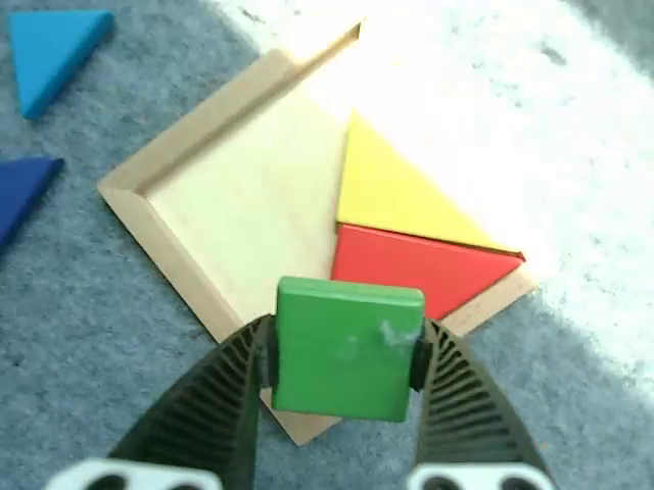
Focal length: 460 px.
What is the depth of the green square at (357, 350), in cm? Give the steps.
True span ≈ 3.5 cm
Opposite edges: (278, 342), (411, 356)
Span in the image = √((411 - 278)² + (356 - 342)²) = 134 px
Distance = focal length · true span / span in the image = 460 · 3.5 / 134 = 12.0 cm
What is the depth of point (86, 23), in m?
0.155
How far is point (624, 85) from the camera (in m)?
0.171
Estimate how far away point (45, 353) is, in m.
0.178
